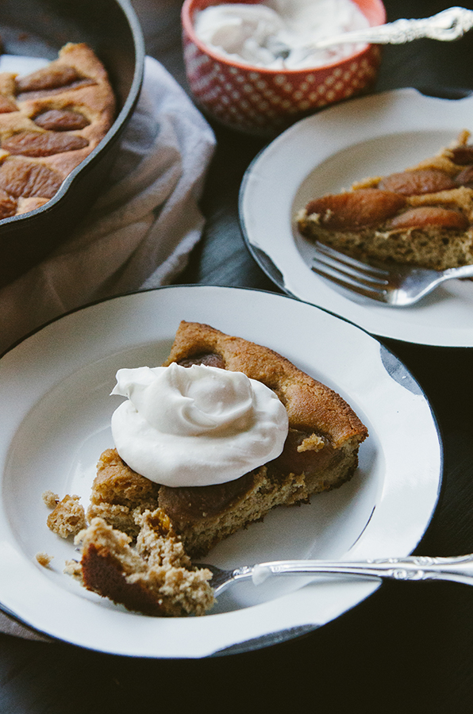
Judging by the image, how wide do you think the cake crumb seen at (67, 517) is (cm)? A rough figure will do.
I'd say 2 centimeters.
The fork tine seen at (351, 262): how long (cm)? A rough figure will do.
5 centimeters or so.
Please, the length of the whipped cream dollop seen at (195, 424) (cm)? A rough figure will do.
About 8 centimeters.
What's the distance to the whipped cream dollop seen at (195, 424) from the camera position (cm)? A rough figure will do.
It's about 45 centimeters away.
